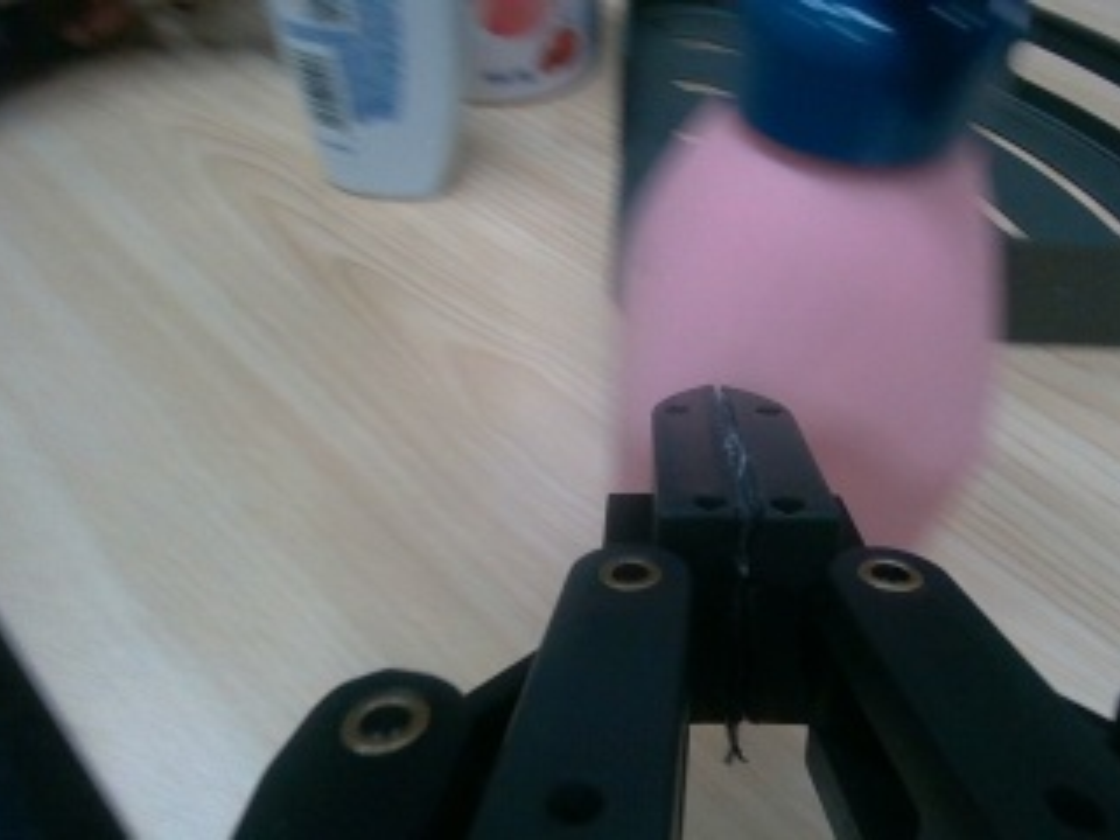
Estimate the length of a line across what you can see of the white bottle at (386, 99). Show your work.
Actual size ~ 5.0 cm
Opposite edges: (306, 99), (460, 99)
Size in pixels = 460 - 306 = 154 px
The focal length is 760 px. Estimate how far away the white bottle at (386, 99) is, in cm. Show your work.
Depth = focal length * actual size / size in pixels = 760 * 5.0 / 154 = 24.7 cm
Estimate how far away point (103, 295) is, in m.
0.24
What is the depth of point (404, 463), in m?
0.20
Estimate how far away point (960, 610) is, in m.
0.07
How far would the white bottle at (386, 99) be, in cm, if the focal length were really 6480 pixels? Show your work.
Depth = focal length * actual size / size in pixels = 6480 * 5.0 / 154 = 210.4 cm
